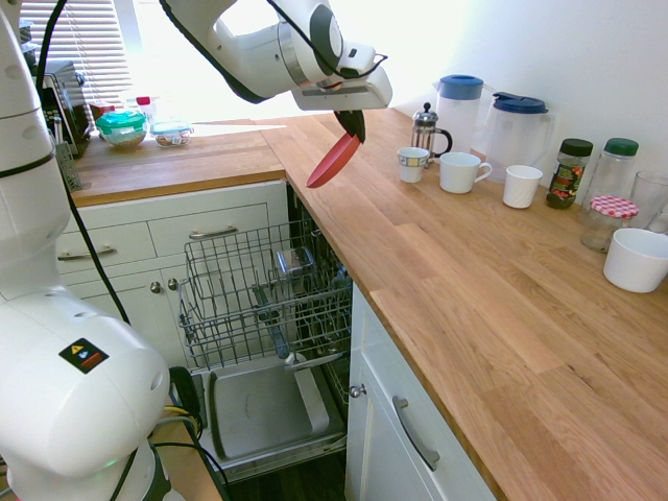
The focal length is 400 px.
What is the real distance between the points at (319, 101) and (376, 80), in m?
0.14
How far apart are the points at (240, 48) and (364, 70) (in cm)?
20.4
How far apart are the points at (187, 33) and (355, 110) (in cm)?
36.0
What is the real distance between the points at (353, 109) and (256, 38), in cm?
23.8
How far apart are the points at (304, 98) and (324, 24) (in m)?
0.23
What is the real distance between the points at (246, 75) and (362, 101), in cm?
23.4
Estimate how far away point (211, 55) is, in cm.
54.6
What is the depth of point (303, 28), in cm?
56.1
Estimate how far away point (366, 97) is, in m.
0.73
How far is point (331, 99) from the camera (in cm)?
77.0
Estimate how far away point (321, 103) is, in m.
0.79
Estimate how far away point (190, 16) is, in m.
0.45
